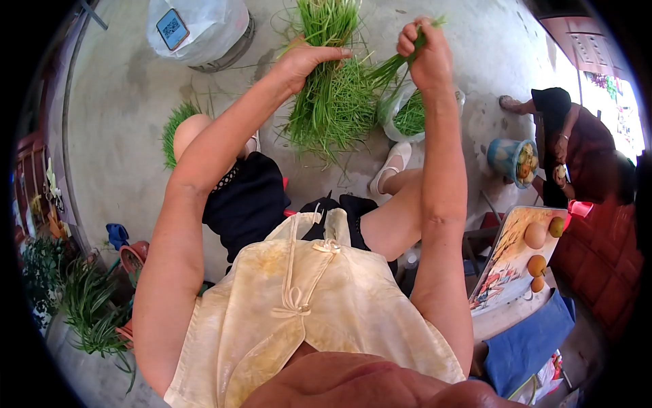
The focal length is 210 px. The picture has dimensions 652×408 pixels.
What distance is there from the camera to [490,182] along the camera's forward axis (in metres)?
0.891

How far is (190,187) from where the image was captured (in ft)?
0.871

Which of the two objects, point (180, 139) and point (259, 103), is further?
point (180, 139)

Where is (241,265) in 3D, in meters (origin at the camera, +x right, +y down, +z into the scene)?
(-0.104, 0.077, 0.225)

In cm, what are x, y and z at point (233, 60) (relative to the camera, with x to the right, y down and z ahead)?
(-36.9, -53.9, 61.3)

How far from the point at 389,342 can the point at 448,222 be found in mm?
220

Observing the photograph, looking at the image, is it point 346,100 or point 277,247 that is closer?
point 277,247

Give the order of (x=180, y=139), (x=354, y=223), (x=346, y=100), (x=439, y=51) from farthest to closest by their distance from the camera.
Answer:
(x=346, y=100) > (x=354, y=223) > (x=180, y=139) > (x=439, y=51)

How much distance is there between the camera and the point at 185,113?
65.4cm

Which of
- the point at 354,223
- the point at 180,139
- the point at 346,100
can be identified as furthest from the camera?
the point at 346,100

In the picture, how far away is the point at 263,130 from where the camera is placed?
2.382 ft

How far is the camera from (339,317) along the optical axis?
0.195 m

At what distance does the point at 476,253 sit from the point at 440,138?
1026 millimetres

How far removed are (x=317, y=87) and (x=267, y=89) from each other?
8.9cm

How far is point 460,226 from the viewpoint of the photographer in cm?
30.3

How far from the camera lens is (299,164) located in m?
0.785

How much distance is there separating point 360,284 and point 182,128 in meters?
0.387

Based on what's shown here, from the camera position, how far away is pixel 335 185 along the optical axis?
0.850m

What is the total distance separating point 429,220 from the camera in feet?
1.113

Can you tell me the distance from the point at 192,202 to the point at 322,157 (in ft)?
1.913

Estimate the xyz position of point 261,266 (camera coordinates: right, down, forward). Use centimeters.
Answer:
(-8.8, 8.7, 25.2)

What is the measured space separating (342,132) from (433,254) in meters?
0.589

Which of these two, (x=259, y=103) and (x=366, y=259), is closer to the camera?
(x=259, y=103)
